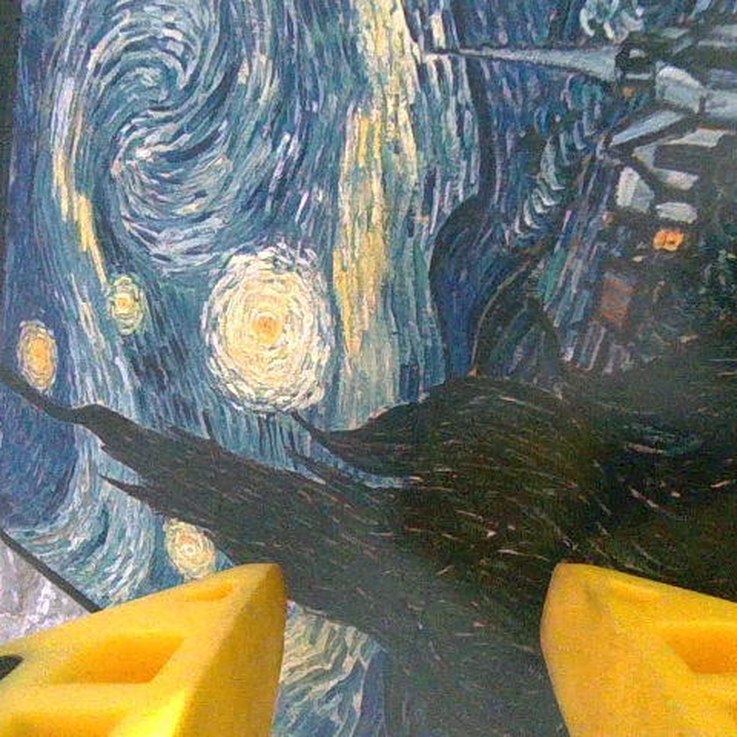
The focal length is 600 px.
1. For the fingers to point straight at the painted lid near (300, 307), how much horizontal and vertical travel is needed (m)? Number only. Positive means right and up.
(-0.023, +0.034)
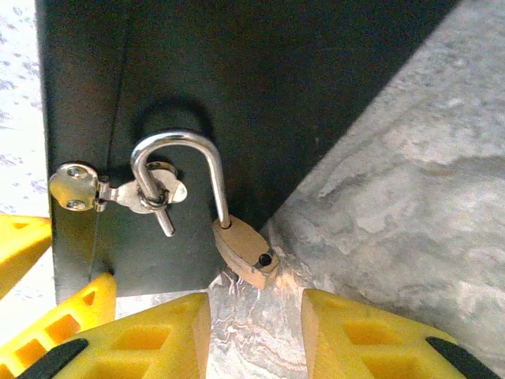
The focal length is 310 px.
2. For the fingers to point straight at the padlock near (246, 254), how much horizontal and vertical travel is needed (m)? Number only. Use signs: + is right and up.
(-0.004, +0.000)
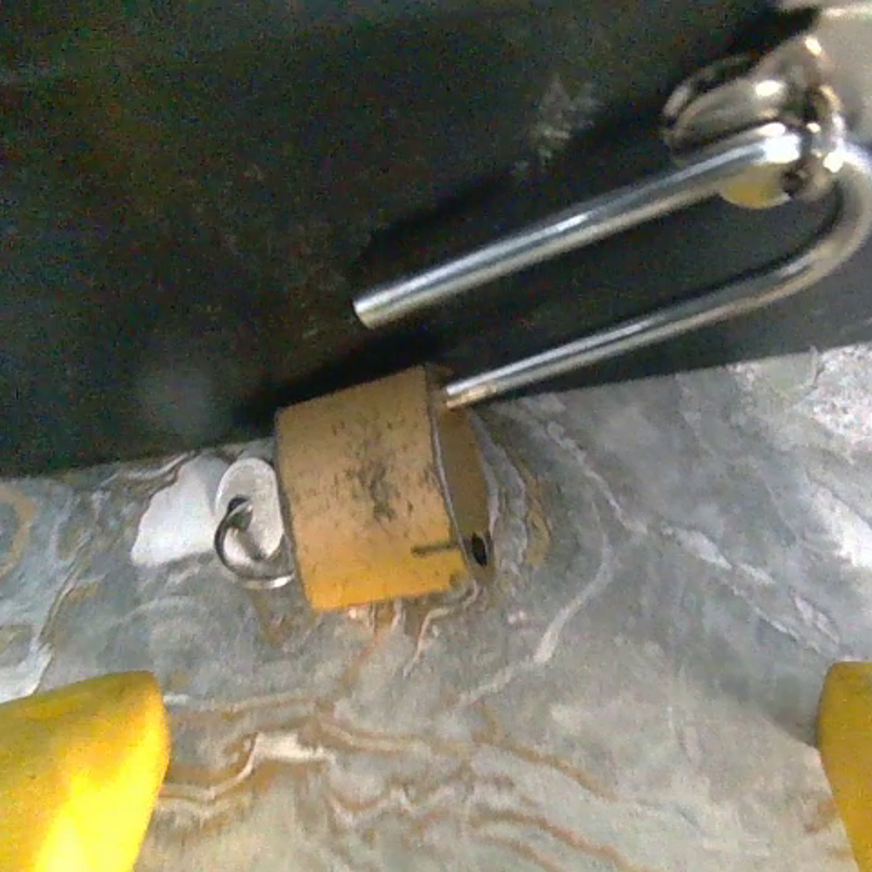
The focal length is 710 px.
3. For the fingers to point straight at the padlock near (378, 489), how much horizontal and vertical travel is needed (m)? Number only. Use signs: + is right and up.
(-0.015, +0.027)
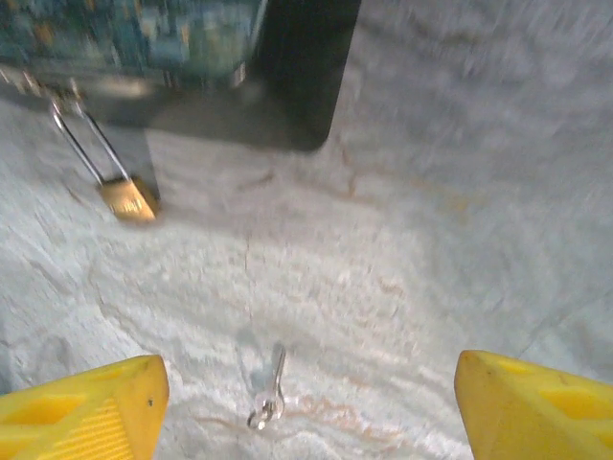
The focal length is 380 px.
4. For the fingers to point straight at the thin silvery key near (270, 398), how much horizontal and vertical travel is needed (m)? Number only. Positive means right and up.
(-0.020, -0.086)
